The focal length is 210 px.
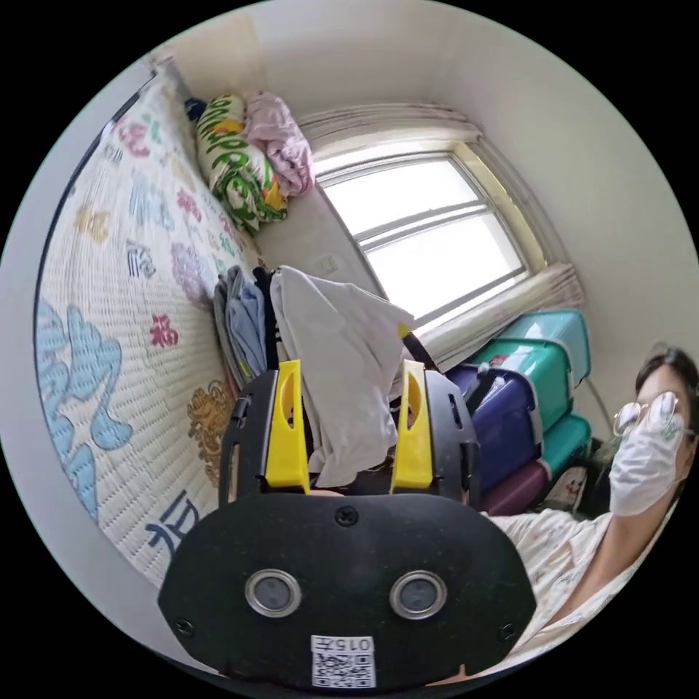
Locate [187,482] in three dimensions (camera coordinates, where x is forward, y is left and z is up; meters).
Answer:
(0.219, 0.257, -0.194)

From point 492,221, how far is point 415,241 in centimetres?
152.2

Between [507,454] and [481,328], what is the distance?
1144mm

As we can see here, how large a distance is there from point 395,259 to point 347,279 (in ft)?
2.646

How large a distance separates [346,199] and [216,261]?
223.2 cm

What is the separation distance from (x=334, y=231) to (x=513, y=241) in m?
2.800

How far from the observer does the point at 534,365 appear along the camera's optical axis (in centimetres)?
103.5

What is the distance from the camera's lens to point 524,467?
3.098ft

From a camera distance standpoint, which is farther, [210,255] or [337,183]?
[337,183]

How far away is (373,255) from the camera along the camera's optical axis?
2.247m

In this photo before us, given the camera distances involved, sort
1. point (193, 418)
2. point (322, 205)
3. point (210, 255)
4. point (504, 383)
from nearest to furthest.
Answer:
1. point (193, 418)
2. point (210, 255)
3. point (504, 383)
4. point (322, 205)

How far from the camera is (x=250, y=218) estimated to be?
4.797 feet

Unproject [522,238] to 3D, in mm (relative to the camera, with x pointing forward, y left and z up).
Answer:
(2235, -2646, 1852)

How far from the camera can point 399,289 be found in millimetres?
2288

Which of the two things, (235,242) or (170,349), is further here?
(235,242)

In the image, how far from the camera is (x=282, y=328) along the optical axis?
52.2cm

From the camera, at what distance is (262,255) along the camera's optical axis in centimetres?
179.5

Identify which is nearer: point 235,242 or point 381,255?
point 235,242

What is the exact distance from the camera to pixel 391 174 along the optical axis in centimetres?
220.5

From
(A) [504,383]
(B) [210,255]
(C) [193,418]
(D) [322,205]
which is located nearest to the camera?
(C) [193,418]

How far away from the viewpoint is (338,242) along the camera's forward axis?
6.009ft

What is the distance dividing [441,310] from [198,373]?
2.460 meters

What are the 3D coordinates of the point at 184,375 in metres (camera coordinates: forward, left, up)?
(0.333, 0.343, -0.038)
